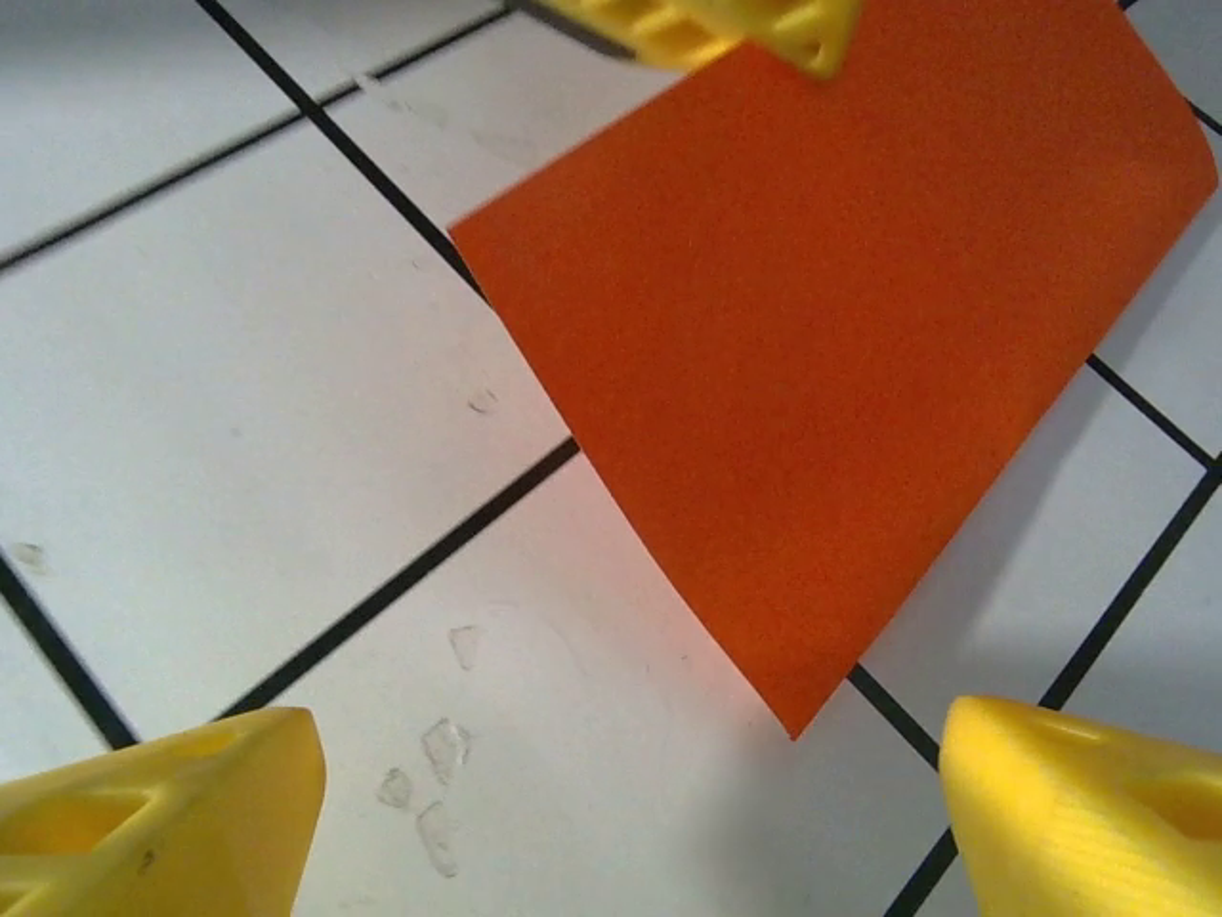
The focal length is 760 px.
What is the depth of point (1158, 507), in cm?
16.5
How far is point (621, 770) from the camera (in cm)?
12.9
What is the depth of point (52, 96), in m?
0.16
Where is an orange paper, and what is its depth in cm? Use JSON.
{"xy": [799, 304], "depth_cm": 13.2}
